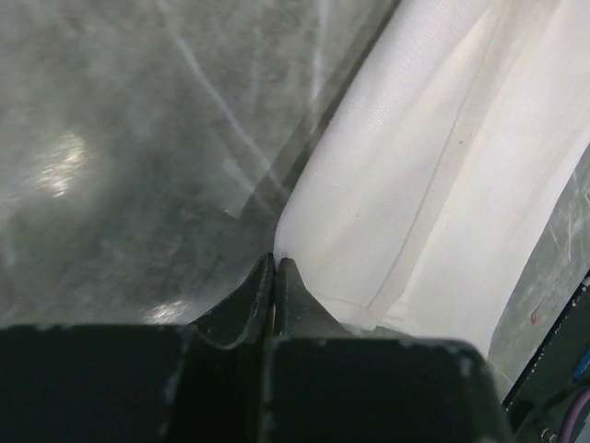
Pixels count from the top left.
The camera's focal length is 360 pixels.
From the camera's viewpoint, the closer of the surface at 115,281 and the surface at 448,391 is the surface at 448,391.
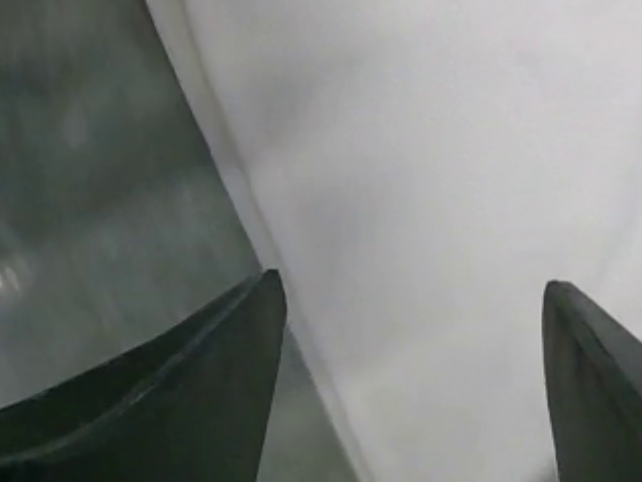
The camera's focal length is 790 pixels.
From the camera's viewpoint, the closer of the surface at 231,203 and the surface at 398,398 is the surface at 231,203.
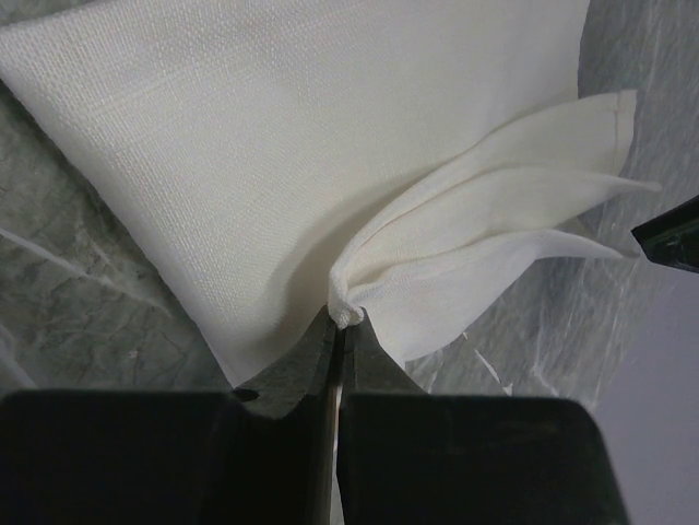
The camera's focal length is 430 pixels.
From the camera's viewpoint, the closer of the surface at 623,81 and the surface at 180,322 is the surface at 180,322.
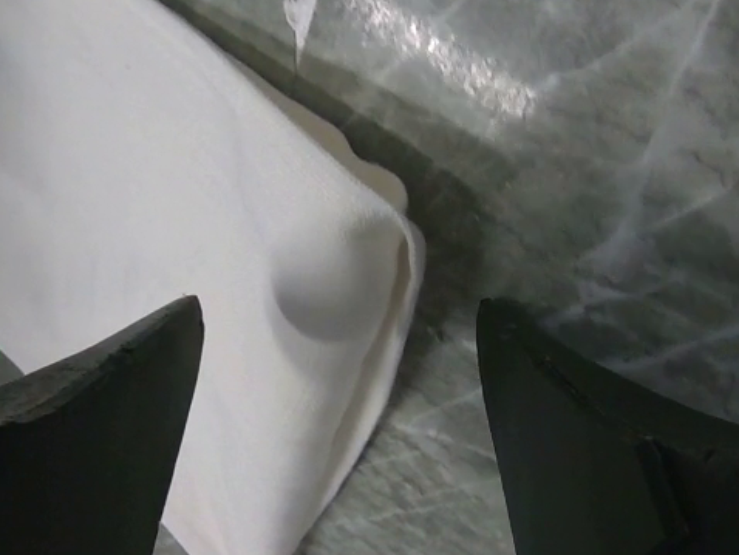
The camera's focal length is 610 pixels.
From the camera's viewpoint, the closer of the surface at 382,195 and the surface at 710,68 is the surface at 710,68.
